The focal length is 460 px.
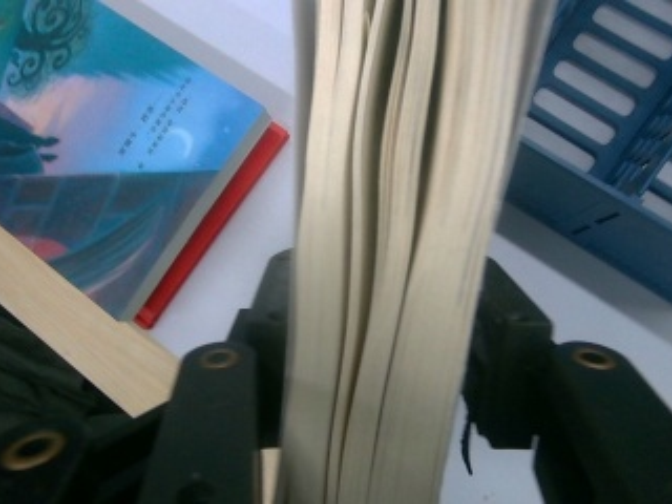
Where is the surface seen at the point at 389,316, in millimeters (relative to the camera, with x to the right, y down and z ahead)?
(8, 10, 70)

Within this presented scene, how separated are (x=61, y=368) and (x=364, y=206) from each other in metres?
0.450

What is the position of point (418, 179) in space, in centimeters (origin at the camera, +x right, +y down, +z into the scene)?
(1.2, -1.1, 6.9)

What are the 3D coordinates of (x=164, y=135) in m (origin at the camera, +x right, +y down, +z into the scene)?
(-0.112, -0.077, 0.299)

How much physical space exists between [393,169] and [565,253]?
0.274m

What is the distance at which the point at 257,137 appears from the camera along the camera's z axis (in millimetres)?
310

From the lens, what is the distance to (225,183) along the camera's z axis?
30.8 cm

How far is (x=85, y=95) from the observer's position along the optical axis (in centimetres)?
31.1

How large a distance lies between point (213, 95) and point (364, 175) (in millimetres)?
259

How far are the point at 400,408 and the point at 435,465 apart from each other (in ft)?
0.038

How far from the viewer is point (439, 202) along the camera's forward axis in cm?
6.8

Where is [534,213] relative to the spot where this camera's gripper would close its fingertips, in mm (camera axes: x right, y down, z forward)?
(121, -32, 186)

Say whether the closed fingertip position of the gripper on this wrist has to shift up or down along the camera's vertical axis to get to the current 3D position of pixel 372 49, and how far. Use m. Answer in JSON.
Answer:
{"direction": "up", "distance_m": 0.036}

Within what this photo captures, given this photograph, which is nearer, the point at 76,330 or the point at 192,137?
the point at 192,137

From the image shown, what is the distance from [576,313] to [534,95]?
0.493ft

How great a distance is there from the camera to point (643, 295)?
0.960 ft

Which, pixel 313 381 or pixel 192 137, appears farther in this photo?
pixel 192 137

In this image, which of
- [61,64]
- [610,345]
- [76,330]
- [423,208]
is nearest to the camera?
[423,208]

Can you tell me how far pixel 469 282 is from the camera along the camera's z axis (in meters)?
0.069

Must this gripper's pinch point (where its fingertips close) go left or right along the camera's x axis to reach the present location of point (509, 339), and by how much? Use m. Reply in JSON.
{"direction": "right", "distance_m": 0.020}

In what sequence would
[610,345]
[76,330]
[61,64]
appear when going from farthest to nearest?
[76,330] → [61,64] → [610,345]

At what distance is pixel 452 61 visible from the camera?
6.5 centimetres

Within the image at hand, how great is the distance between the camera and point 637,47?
306 mm

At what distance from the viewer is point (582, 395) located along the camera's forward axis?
0.204 ft

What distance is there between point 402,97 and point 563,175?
195mm

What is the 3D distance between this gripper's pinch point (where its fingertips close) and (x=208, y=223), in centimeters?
23.7

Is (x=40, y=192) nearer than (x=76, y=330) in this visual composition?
Yes
